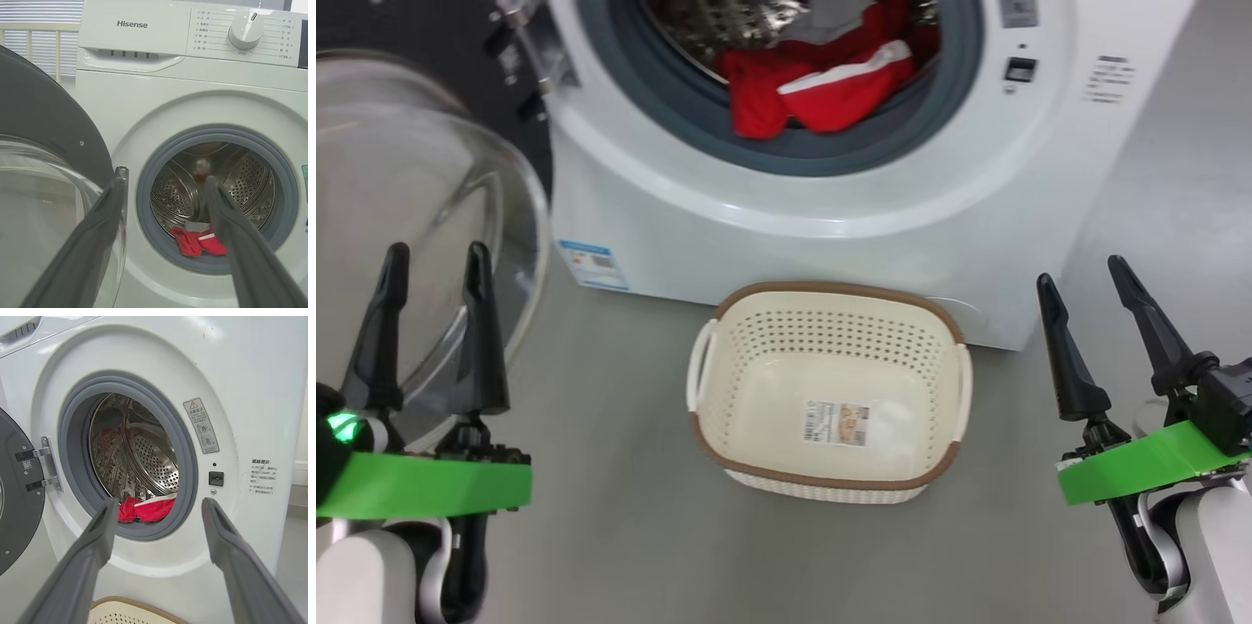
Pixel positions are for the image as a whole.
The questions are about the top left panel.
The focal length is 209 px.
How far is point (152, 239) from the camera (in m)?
0.46
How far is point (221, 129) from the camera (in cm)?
39.6
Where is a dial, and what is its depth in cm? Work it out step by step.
Pixel: (245, 30)
Endpoints: (232, 22), (260, 37)
Span in the image = sqrt((260 - 232)^2 + (37 - 22)^2) = 32 px
True span ≈ 5.4 cm
Depth = focal length * true span / span in the image = 209 * 5.4 / 32 = 35.3 cm
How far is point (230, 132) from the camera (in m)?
0.40
